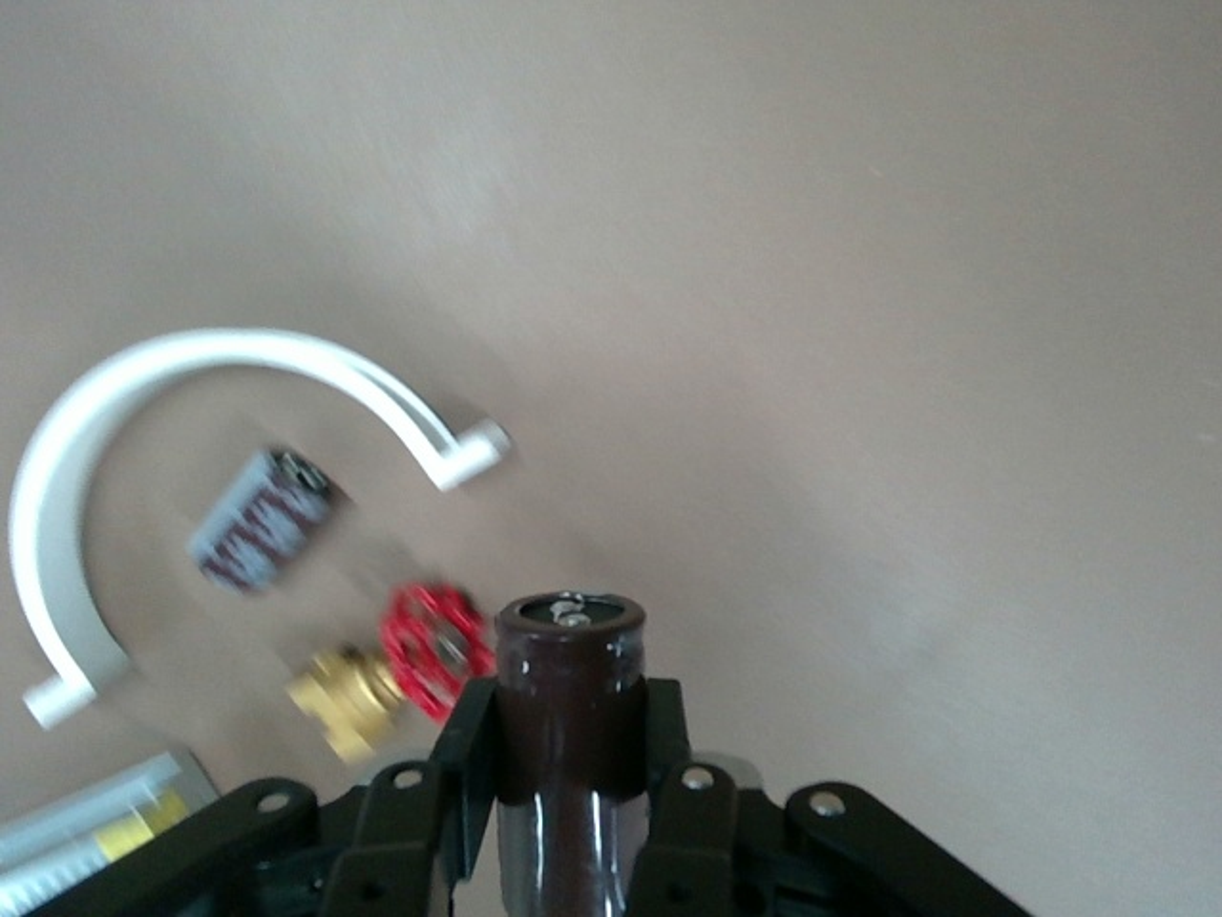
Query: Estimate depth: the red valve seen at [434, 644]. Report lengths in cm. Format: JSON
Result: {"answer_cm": 26.0}
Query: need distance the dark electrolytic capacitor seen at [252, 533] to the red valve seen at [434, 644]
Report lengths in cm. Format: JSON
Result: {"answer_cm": 7.4}
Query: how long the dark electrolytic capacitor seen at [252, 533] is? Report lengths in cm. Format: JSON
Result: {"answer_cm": 5.1}
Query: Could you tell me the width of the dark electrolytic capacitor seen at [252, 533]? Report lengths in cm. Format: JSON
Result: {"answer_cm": 3.1}
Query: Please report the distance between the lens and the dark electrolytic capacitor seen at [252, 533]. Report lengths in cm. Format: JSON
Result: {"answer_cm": 25.7}
